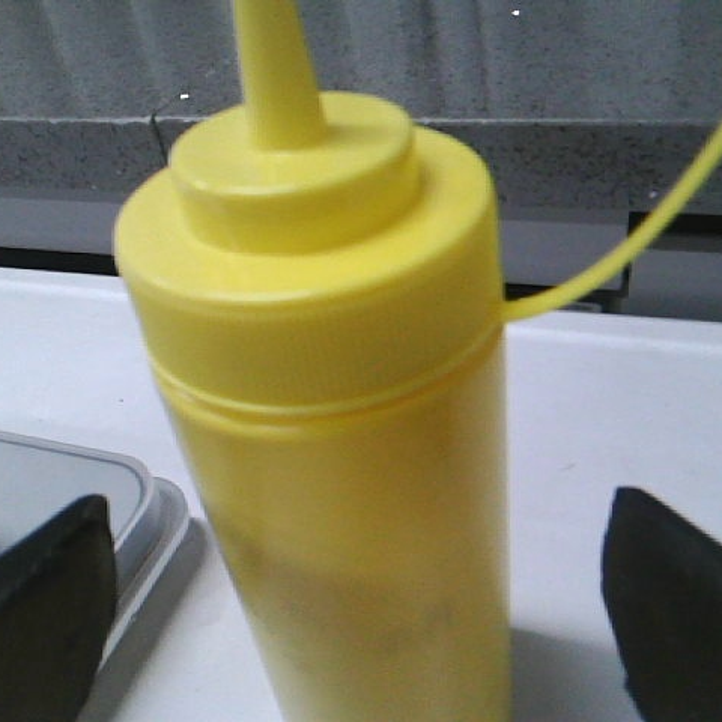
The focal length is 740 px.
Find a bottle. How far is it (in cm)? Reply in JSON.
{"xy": [309, 263], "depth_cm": 10.0}
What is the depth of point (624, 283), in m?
0.355
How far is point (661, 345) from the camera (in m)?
0.332
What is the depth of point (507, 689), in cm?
19.6
